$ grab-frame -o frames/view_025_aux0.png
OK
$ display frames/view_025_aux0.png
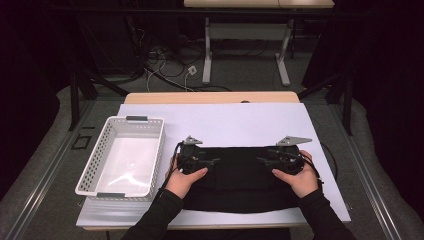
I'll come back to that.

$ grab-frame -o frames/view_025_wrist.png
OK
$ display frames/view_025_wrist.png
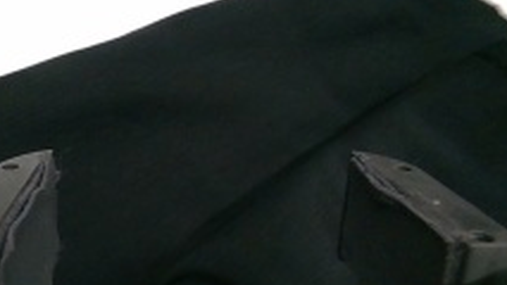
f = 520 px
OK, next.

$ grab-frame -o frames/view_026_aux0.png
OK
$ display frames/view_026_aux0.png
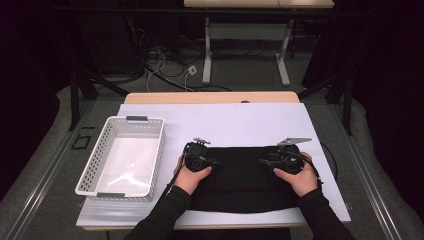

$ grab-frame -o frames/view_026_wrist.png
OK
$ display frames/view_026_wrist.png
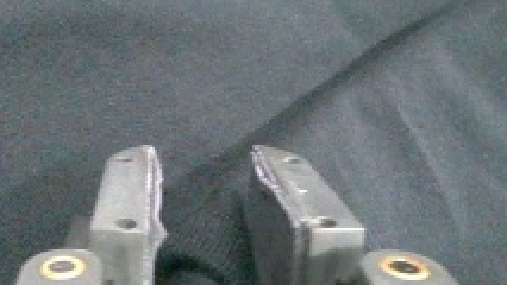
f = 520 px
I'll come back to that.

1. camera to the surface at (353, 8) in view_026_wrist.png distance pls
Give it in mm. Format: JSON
{"estimate_mm": 186}
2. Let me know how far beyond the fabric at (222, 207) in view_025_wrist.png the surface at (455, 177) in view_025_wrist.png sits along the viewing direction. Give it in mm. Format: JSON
{"estimate_mm": 43}
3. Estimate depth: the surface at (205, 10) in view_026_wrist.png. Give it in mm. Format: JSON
{"estimate_mm": 144}
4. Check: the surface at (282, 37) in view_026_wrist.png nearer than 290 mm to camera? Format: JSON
{"estimate": true}
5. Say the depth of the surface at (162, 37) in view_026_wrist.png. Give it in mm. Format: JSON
{"estimate_mm": 131}
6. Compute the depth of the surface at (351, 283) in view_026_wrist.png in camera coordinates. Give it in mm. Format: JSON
{"estimate_mm": 75}
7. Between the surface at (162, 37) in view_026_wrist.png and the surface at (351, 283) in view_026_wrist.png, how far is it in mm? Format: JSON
{"estimate_mm": 82}
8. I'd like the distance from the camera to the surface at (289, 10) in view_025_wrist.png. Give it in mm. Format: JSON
{"estimate_mm": 232}
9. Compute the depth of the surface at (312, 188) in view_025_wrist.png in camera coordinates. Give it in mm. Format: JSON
{"estimate_mm": 183}
